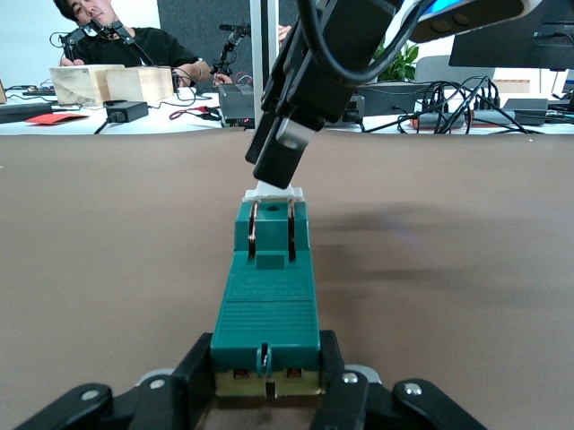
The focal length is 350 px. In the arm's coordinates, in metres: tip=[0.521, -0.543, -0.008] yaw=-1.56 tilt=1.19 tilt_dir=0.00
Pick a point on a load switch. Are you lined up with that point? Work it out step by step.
Load switch: pixel (270, 287)
Going straight down, the gripper lands at: (268, 350)
Error right in the image ≈ 0.001 m
Error up in the image ≈ 0.011 m
Image right, in the arm's axes = (cos(yaw), sin(yaw)) = (cos(-1.56), sin(-1.56)) = (0.011, -1.000)
Image up, in the arm's axes = (-sin(yaw), cos(yaw)) = (1.000, 0.011)
Move = error right × image right + error up × image up = 0.001 × (0.011, -1.000) + 0.011 × (1.000, 0.011) = (0.011, -0.001) m
Goal = tip + move = (0.521, -0.543) + (0.011, -0.001) = (0.532, -0.544) m
Distance to move = √(0.011² + (-0.001)²) = 0.011 m
Lined up (within 0.02 m)? 0.011 < 0.02, so yes
